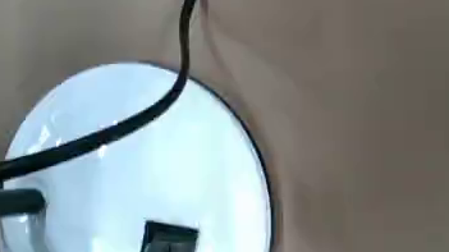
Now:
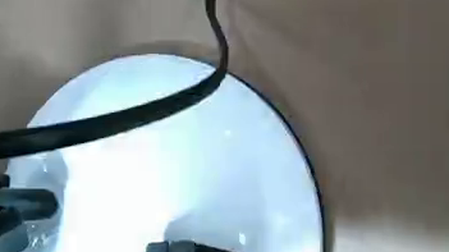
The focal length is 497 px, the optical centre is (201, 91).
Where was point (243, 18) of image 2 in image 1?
[212, 31]
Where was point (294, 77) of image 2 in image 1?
[253, 83]
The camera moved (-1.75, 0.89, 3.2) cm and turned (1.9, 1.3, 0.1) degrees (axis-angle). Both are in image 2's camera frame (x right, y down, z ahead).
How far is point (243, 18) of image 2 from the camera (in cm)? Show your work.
In image 1: (212, 31)
Lens distortion: small
Corrected for the turn = (212, 31) rotated by (-1.9, -1.3, -0.1) degrees = (201, 48)
Disparity in x = 201 - 243 = -42 px
Pixels from centre = 201 - 201 = 0 px
Depth = (focal length * move right - pixels from centre * move ahead) / disparity = (497 * (-1.75) - 0 * 3.2) / (-42) = (-869.75 - 0) / (-42) = -869.75 / (-42) = 20.7 cm
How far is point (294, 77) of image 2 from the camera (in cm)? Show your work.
In image 1: (253, 83)
Lens distortion: small
Corrected for the turn = (253, 83) rotated by (-1.9, -1.3, -0.1) degrees = (242, 99)
Disparity in x = 242 - 294 = -52 px
Pixels from centre = 242 - 201 = 41 px
Depth = (focal length * move right - pixels from centre * move ahead) / disparity = (497 * (-1.75) - 41 * 3.2) / (-52) = (-869.75 - 131.2) / (-52) = -1000.95 / (-52) = 19.2 cm
